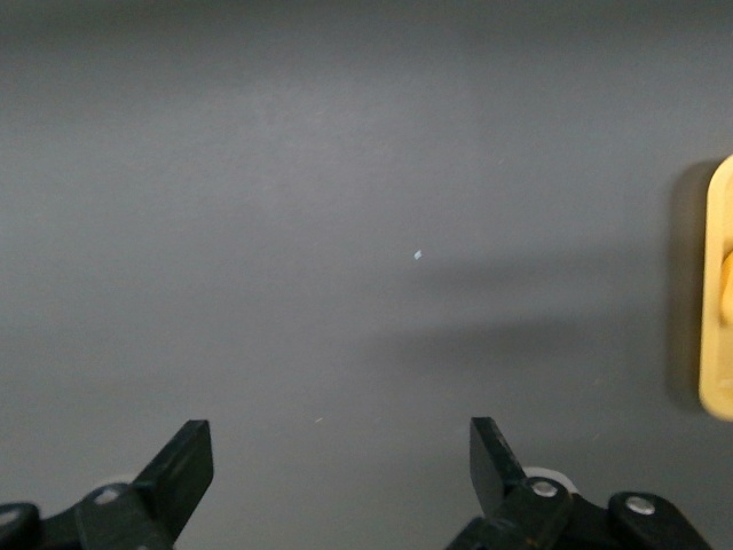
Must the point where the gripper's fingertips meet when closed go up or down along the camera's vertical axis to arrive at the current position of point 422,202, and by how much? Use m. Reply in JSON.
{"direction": "up", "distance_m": 0.140}

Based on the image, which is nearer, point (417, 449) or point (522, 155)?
point (522, 155)

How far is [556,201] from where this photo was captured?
43.4 cm

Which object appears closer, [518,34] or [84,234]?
[518,34]

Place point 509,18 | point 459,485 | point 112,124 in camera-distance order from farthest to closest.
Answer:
point 459,485, point 112,124, point 509,18

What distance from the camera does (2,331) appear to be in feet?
1.663

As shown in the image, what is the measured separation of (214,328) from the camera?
48.7 cm

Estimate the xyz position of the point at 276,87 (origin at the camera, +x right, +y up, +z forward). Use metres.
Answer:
(-0.092, 0.189, 0.433)

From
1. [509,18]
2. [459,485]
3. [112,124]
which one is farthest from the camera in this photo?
[459,485]

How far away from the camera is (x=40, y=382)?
1.693 ft

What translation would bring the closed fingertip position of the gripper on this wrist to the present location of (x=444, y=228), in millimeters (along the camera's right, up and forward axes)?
(86, 114, 283)

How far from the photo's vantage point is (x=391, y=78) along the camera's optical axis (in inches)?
16.70

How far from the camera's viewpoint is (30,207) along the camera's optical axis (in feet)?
1.561

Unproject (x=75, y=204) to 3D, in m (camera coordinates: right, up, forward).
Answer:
(-0.316, 0.081, 0.471)

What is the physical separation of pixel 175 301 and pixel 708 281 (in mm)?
537

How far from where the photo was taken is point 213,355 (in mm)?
493

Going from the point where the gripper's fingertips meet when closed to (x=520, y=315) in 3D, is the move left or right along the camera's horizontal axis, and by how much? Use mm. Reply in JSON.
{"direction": "right", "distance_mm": 166}

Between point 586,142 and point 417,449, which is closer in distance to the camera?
point 586,142

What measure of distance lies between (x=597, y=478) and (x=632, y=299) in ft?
0.671

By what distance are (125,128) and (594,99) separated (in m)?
0.465

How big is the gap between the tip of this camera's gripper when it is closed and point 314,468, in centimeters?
38.3

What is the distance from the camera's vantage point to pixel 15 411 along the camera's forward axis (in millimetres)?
526

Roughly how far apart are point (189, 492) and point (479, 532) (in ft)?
0.298

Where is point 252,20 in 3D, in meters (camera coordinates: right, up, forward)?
(-0.113, 0.250, 0.424)

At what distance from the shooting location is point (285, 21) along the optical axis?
0.422m

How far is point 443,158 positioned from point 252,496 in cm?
44.1

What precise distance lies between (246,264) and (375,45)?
0.252 meters
